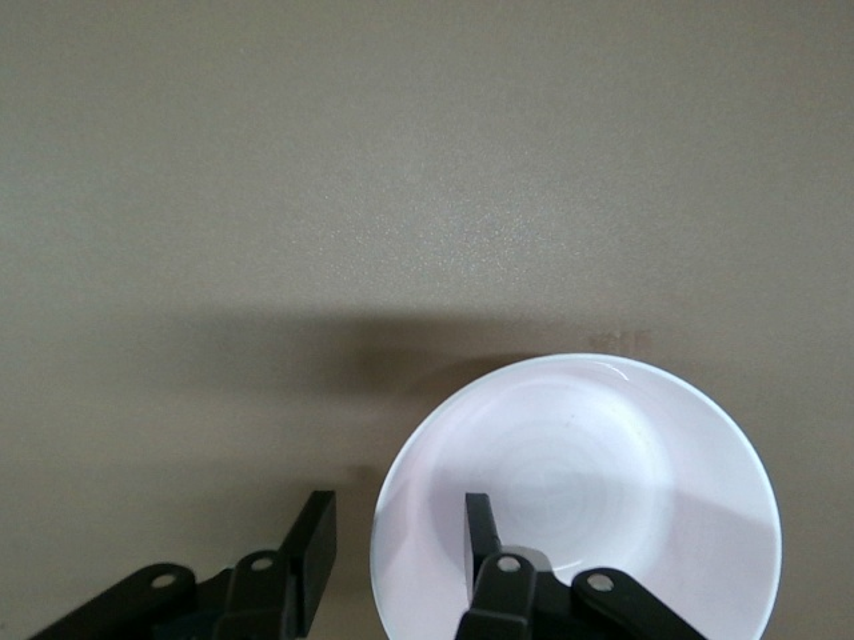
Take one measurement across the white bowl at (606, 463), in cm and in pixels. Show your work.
Actual size ≈ 11.5 cm
Edge pixels: (379, 497), (773, 497)
Apparent size = 773 - 379 = 394 px
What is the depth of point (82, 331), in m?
0.19
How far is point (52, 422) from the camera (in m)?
0.19
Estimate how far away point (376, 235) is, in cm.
18.4
